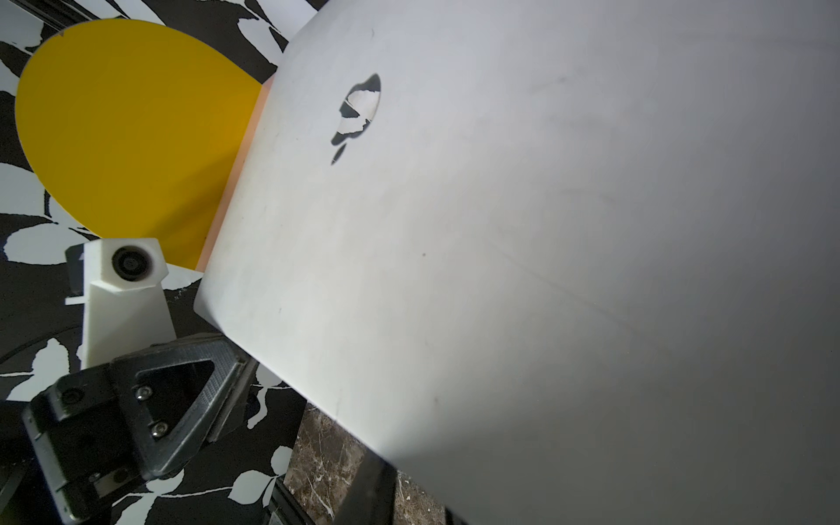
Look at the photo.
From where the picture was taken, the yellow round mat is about 10.0 inches away.
